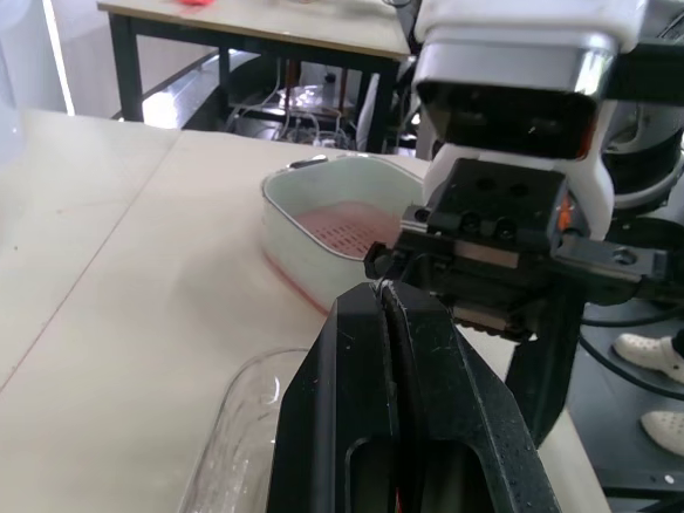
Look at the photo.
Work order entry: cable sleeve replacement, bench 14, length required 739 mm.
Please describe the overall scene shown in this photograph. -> The photograph shows a pale work surface in what appears to be a workshop or laboratory, with a black gripper in the foreground and a white and black robotic arm to the right. A clear container and a light green basket with a pinkish perforated interior rest on the surface. Another table and some cables are visible in the background, and a pair of white shoes can be seen at the right edge.
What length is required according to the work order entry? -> The required length is 739 mm.
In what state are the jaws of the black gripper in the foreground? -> Closed
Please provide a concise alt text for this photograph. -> A black gripper extends over a pale worktop that holds a clear container and a light green basket, with a robotic arm alongside.
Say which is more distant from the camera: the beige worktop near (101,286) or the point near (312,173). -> The point near (312,173)
